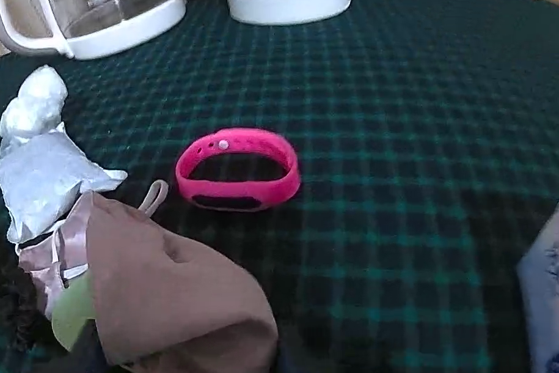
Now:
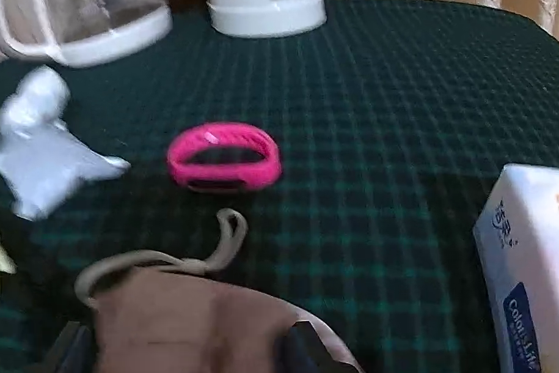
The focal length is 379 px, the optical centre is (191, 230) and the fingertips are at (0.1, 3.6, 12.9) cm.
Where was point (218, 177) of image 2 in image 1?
[229, 195]
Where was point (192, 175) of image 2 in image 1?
[200, 192]
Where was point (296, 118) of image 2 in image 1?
[319, 120]
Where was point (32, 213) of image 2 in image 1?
[21, 232]
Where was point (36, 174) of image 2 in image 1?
[30, 187]
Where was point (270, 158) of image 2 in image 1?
[288, 171]
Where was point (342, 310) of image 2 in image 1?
[365, 362]
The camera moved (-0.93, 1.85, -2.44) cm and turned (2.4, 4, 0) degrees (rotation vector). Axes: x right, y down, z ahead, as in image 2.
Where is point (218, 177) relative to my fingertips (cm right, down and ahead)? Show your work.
Same point in image 1: (229, 195)
Lens distortion: small
Without the rotation = (229, 195) rotated by (-2.4, -4, 0) degrees = (202, 211)
Shift in y = 211 - 177 = 34 px
Pixels from centre = 211 - 230 = -19 px
Depth = (focal length * move down - pixels from centre * move ahead) / shift = (379 * 1.85 - (-19) * (-2.44)) / 34 = (701.15 - 46.36) / 34 = 654.79 / 34 = 19.3 cm
Right of the camera = (x - centre x) * depth / focal length = (218 - 191) * 19.3 / 379 = 1.4 cm
Down from the camera = (y - centre y) * depth / focal length = (177 - 230) * 19.3 / 379 = -2.7 cm
From the fingertips = (right, down, depth) - fingertips = (1.4, -2.7, 19.3) - (0.1, 3.6, 12.9) = (1.3, -6.3, 6.4) cm
Would closing now pinch that exact spot? no
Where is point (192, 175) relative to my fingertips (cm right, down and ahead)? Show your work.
Same point in image 1: (200, 192)
Lens distortion: small
Without the rotation = (200, 192) rotated by (-2.4, -4, 0) degrees = (174, 208)
Shift in y = 208 - 175 = 33 px
Pixels from centre = 208 - 230 = -22 px
Depth = (focal length * move down - pixels from centre * move ahead) / shift = (379 * 1.85 - (-22) * (-2.44)) / 33 = (701.15 - 53.68) / 33 = 647.47 / 33 = 19.6 cm
Right of the camera = (x - centre x) * depth / focal length = (192 - 191) * 19.6 / 379 = 0.1 cm
Down from the camera = (y - centre y) * depth / focal length = (175 - 230) * 19.6 / 379 = -2.8 cm
From the fingertips = (right, down, depth) - fingertips = (0.1, -2.8, 19.6) - (0.1, 3.6, 12.9) = (0.0, -6.4, 6.7) cm
Would closing now pinch that exact spot? no
